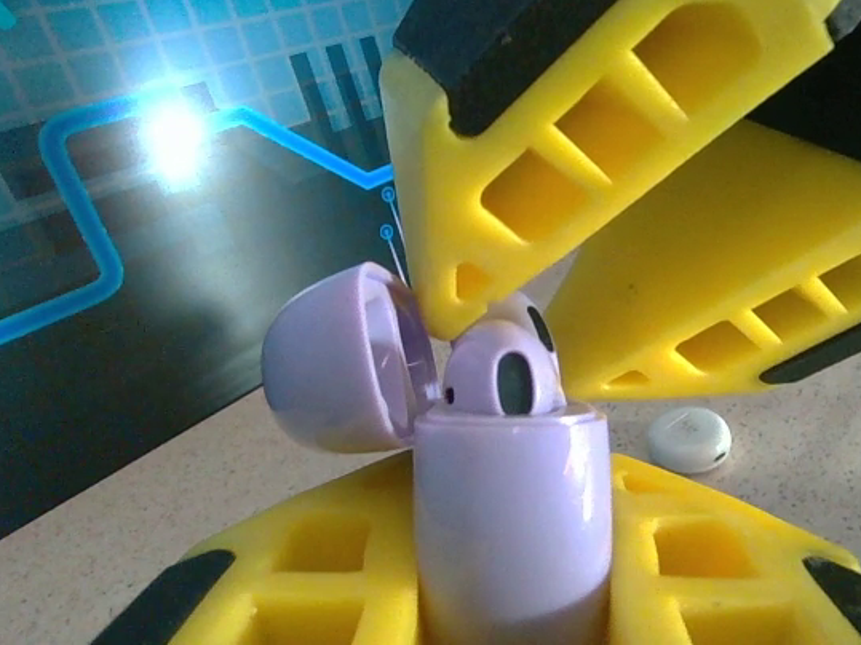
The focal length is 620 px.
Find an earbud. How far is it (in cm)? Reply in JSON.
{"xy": [502, 372], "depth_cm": 6.2}
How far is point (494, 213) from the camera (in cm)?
7.4
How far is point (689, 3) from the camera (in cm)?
5.5
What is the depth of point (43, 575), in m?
0.430
